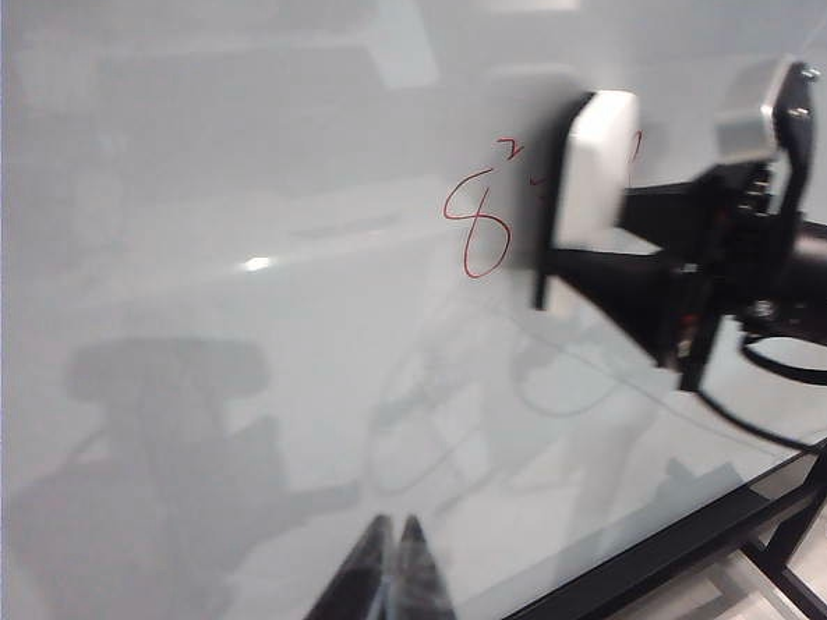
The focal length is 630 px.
Advance the TCP 10 centimeters along its approach direction: would it remain short of the eraser? Write 1 for yes and 0 for no.
1
In the photo, does the eraser appear to the left of the hand? Write 1 for yes and 0 for no.
0
Follow the gripper's pointing line: does it get within 5.1 centimeters of the whiteboard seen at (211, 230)? Write 1 for yes and 0 for no.
0
How far to go forward till I'm level with the whiteboard? Answer in a sentence.
The gripper's remaining advance to be level with the whiteboard is 17 centimeters.
